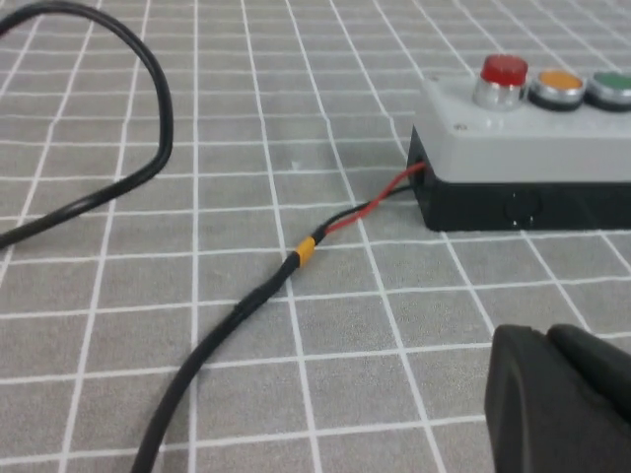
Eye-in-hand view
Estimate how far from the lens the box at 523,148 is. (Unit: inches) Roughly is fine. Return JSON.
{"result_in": 13}
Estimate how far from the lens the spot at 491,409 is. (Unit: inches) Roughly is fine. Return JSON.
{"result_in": 5}
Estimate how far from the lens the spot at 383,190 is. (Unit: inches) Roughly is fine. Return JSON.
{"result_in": 15}
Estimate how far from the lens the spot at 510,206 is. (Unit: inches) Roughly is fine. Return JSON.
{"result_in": 14}
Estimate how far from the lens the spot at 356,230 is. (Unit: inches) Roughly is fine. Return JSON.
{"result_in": 14}
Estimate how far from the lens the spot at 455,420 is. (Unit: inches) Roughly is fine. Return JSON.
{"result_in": 10}
